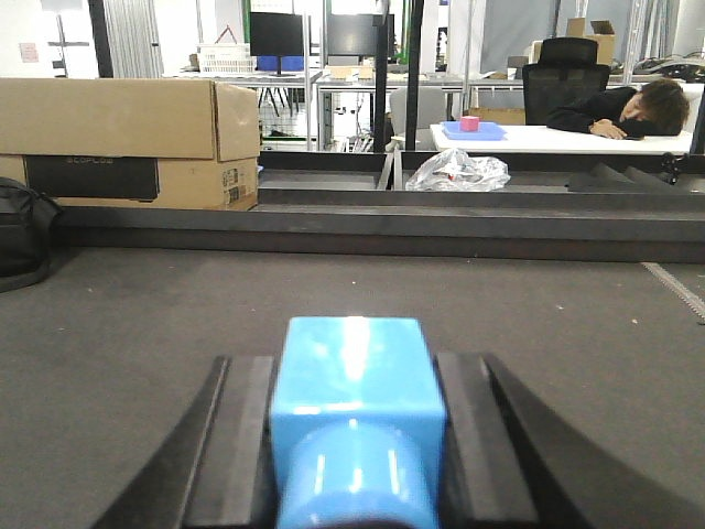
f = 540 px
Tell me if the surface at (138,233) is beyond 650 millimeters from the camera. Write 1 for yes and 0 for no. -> 1
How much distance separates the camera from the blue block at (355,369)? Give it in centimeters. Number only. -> 10
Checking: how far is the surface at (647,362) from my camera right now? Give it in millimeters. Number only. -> 647
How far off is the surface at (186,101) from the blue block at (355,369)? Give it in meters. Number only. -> 0.90
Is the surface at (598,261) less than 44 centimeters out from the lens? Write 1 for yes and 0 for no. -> 0
